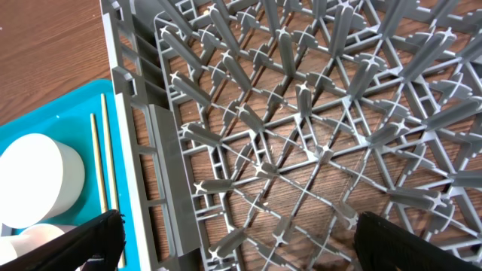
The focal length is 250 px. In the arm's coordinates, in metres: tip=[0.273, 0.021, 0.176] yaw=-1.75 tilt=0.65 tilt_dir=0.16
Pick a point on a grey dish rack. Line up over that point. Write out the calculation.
Grey dish rack: pixel (154, 36)
Spot straight below the gripper: (281, 195)
Gap right in the image ~ -0.175 m
Gap up in the image ~ 0.218 m
Image right, in the arm's axes = (cos(yaw), sin(yaw)) = (cos(-1.75), sin(-1.75)) = (-0.178, -0.984)
Image up, in the arm's axes = (-sin(yaw), cos(yaw)) = (0.984, -0.178)
Move = gap right * image right + gap up * image up = -0.175 * (-0.178, -0.984) + 0.218 * (0.984, -0.178) = (0.246, 0.133) m
New position = tip + move = (0.273, 0.021) + (0.246, 0.133) = (0.519, 0.154) m
Length of the move = sqrt(0.246**2 + 0.133**2) = 0.280 m
Lined up before the move (within 0.02 m)? 0.280 >= 0.02, so no
